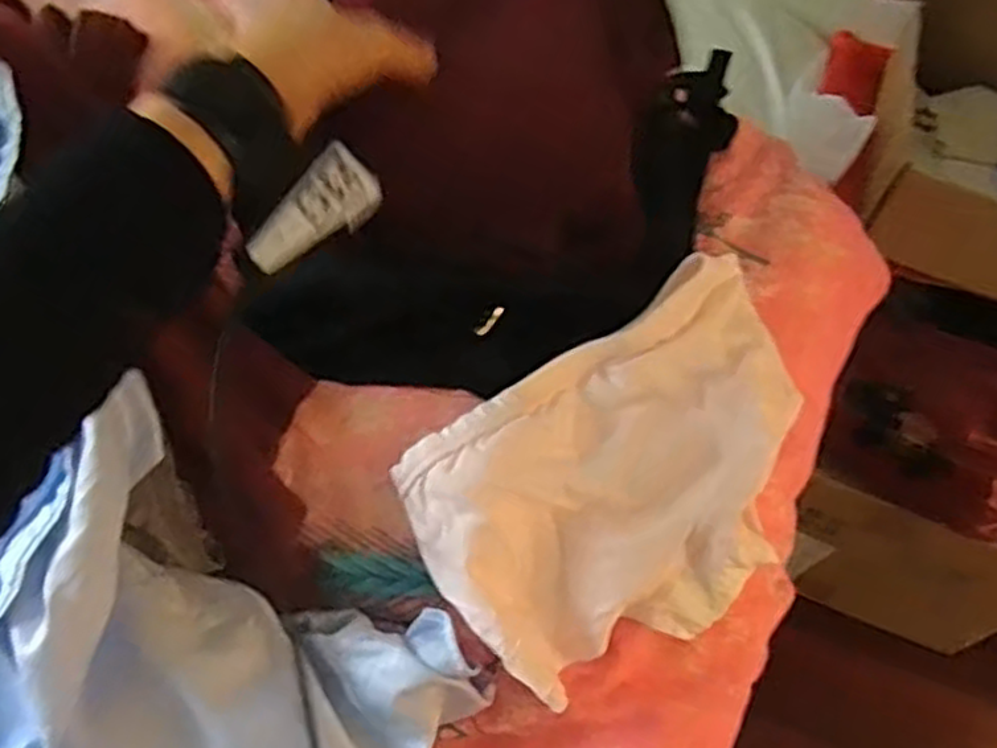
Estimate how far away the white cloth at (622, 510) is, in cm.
46.3
